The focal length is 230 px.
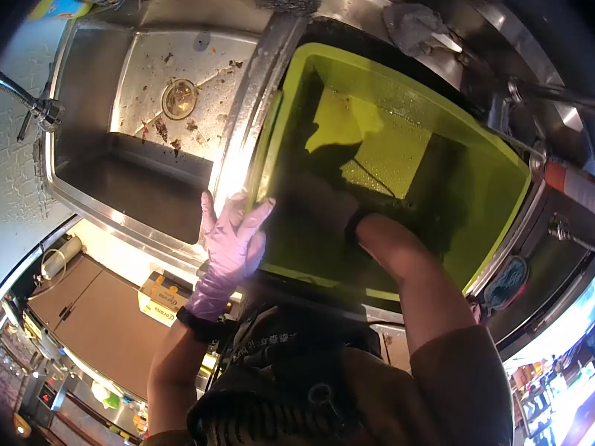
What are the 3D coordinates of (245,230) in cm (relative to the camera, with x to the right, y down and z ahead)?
(-6.8, 1.0, 29.4)

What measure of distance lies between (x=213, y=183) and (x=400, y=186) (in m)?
0.452

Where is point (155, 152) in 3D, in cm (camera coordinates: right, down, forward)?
(-47.2, -23.8, 63.0)

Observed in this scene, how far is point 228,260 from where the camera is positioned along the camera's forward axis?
0.320 meters

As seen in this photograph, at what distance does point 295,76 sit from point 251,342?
39.5 centimetres

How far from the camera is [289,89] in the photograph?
23.4 centimetres

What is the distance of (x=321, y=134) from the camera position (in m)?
0.501

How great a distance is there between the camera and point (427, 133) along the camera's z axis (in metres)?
0.476

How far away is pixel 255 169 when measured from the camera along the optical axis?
27.2 cm

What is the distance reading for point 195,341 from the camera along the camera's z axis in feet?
0.914

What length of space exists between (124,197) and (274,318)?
1.569 ft

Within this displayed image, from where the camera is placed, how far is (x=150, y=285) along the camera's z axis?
4.219 ft

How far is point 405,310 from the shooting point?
9.59 inches

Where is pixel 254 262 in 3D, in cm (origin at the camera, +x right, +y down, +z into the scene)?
(-6.3, 5.7, 32.7)

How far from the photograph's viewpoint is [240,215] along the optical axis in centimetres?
30.4

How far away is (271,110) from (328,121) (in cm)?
29.2

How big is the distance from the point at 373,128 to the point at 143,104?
0.626 m
